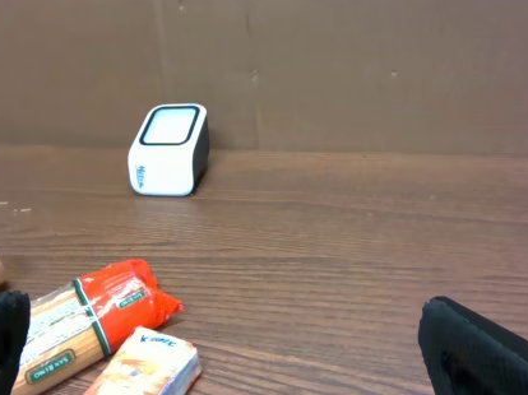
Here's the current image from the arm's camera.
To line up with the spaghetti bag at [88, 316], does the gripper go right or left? left
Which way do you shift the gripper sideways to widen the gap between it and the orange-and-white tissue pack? right
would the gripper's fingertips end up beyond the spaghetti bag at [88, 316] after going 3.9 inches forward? no
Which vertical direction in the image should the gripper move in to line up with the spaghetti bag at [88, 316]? down
